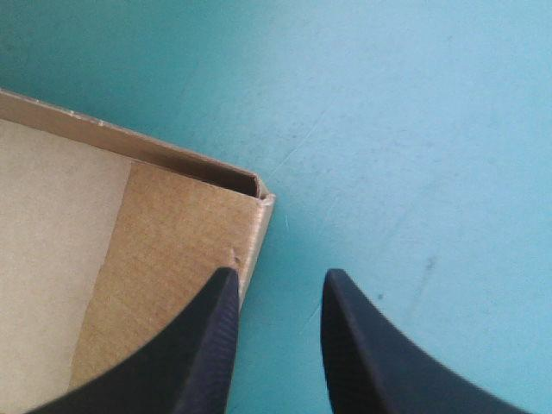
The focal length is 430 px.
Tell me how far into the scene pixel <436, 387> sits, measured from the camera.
Approx. 6.7 cm.
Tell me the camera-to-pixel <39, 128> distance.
Approx. 27.2 cm.
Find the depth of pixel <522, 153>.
Approx. 27.3 cm.
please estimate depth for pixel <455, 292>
Approx. 27.0 cm.
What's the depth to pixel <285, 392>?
Approx. 27.0 cm.
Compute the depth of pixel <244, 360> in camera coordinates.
Approx. 27.1 cm.
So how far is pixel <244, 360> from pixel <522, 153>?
Approx. 22.0 cm.
